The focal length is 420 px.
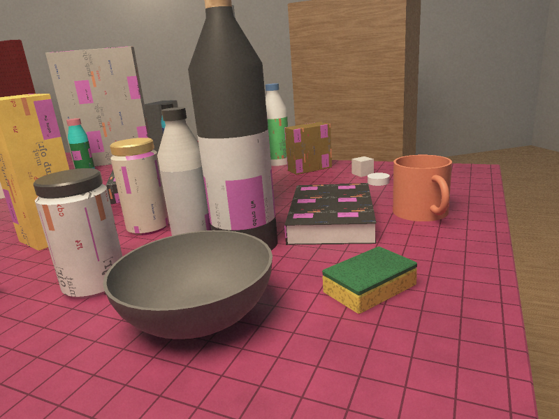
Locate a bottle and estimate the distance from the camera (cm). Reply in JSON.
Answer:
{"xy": [276, 124], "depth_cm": 93.8}

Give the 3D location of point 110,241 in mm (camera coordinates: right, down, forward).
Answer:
(-190, 37, 476)

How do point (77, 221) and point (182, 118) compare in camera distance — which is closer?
point (77, 221)

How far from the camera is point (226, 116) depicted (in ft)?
1.57

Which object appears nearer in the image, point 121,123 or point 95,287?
point 95,287

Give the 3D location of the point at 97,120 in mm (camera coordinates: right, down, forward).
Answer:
(-461, -226, 1074)

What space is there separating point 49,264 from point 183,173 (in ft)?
0.73

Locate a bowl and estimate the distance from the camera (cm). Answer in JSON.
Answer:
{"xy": [189, 283], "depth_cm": 47.1}

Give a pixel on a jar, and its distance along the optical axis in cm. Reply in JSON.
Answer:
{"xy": [139, 186], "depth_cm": 60.9}

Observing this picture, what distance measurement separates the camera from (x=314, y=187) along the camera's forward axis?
0.70 meters

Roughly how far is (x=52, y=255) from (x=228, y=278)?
19.4 centimetres

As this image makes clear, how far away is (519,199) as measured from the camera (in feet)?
8.37

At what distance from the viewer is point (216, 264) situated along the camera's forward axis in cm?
48.0

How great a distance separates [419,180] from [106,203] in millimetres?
406

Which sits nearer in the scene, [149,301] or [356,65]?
[149,301]

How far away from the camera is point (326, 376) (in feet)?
1.10

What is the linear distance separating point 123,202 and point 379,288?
39.9 cm

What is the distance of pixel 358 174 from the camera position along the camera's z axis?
2.770 feet

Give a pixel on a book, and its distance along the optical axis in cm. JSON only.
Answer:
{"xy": [331, 215], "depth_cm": 57.8}

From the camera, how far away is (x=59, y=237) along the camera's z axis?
446 mm

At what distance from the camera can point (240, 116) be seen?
0.48 metres
